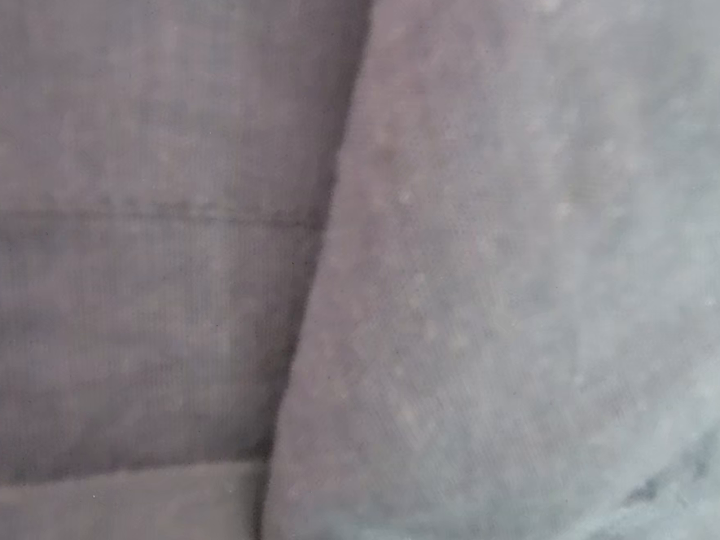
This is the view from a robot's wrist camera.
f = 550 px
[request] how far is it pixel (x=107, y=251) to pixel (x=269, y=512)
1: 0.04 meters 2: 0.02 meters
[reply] 1
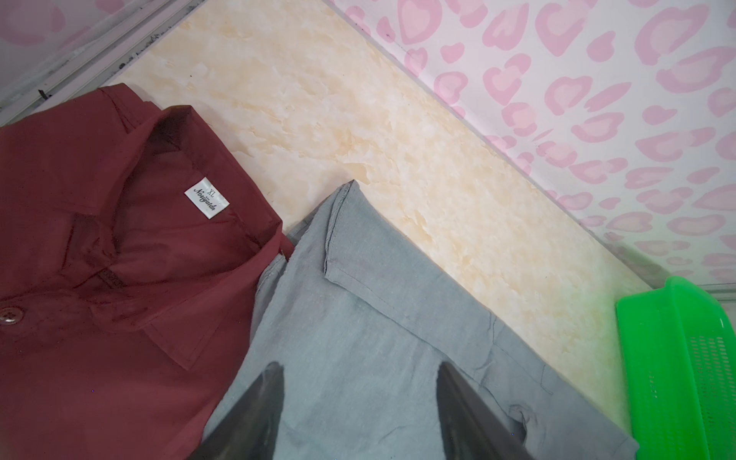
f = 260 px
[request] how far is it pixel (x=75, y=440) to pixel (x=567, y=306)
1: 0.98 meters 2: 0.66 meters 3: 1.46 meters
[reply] 2
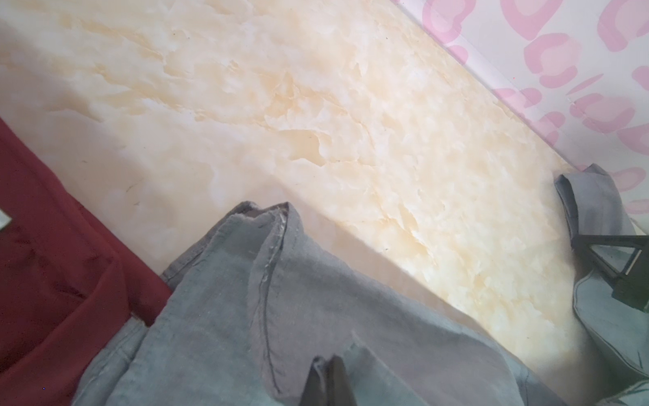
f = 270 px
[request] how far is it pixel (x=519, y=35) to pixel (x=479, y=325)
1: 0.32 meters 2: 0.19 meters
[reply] 1
